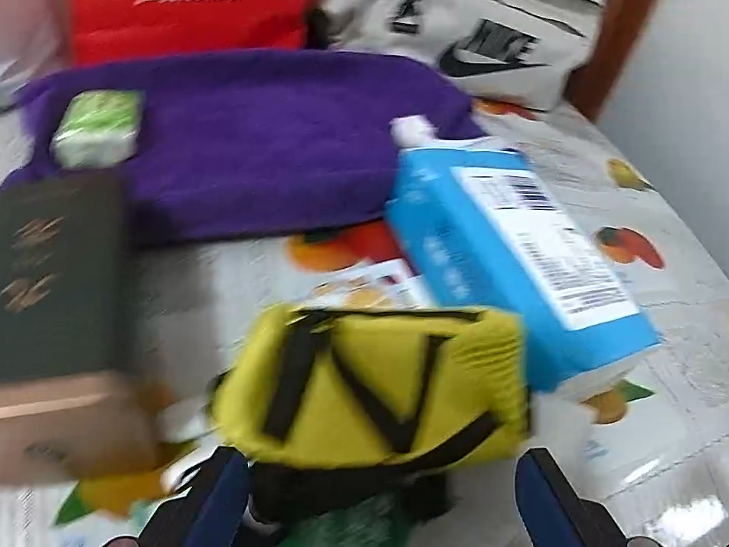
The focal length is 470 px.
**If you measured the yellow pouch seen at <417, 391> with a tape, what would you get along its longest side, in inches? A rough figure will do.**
4 inches

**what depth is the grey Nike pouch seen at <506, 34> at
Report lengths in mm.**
422 millimeters

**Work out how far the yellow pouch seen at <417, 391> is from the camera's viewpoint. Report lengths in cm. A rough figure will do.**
15 centimeters

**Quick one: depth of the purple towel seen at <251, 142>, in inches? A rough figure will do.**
12 inches

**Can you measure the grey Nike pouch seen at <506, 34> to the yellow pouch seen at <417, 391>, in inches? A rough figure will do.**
18 inches

